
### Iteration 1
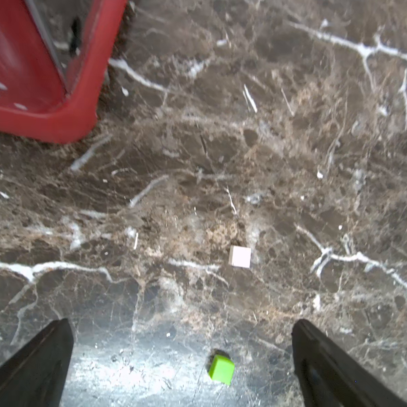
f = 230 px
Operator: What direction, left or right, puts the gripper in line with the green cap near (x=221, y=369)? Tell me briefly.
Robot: Right.

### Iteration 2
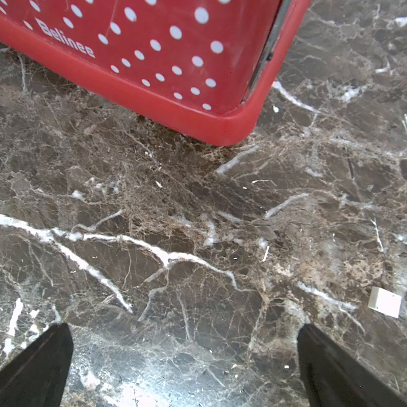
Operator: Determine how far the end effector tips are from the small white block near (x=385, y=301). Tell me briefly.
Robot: roughly 175 millimetres
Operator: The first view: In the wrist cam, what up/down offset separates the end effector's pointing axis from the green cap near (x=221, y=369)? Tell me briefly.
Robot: Just 121 millimetres down.
